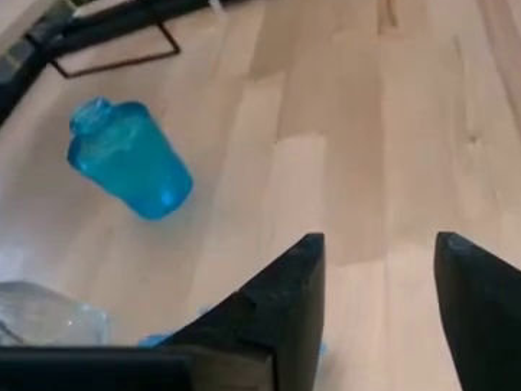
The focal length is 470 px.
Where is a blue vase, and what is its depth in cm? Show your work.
Pixel: (123, 155)
Endpoints: (74, 112), (188, 193)
Size in the image = sqrt((188 - 74)^2 + (193 - 112)^2) = 140 px
Real size ≈ 10.7 cm
Distance = focal length * real size / size in the image = 470 * 10.7 / 140 = 35.9 cm
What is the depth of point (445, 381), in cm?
23.6
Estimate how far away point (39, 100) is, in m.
0.646
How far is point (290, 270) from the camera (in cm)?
8.4
